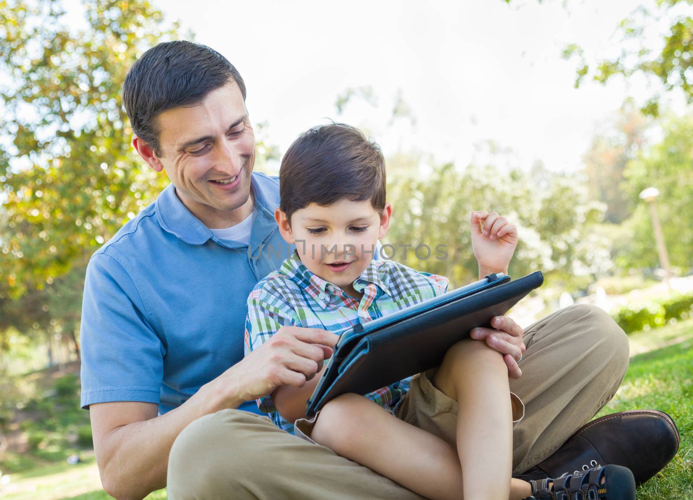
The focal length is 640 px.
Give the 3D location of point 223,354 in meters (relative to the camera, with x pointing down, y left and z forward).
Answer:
(0.42, 0.49, 2.54)

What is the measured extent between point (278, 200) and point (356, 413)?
1.44 metres

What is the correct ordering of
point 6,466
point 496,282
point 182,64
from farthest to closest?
point 6,466, point 182,64, point 496,282

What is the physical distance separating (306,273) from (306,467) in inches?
33.9

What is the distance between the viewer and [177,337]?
2.48m

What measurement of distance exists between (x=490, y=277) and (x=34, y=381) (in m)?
28.8

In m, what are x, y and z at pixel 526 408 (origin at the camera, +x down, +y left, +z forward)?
(0.58, -0.66, 2.34)

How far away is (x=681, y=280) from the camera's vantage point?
83.7ft

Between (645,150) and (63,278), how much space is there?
24749mm

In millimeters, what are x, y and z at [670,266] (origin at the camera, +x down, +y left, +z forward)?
(792, -15177, 29828)

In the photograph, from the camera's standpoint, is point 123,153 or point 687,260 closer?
point 123,153

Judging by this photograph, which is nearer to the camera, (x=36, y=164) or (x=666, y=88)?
(x=36, y=164)

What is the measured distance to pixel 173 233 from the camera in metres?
2.67

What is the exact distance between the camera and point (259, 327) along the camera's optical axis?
2.27 meters

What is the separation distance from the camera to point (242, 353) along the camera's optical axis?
260 centimetres

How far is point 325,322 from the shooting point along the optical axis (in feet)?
7.81

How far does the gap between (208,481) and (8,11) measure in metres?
8.31

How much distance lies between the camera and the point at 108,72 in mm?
7621

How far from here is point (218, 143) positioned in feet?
8.71

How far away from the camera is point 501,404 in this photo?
72.6 inches

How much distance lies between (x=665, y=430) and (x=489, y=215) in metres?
1.00

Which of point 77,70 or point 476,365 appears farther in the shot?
point 77,70

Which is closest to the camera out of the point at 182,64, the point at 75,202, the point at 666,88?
the point at 182,64
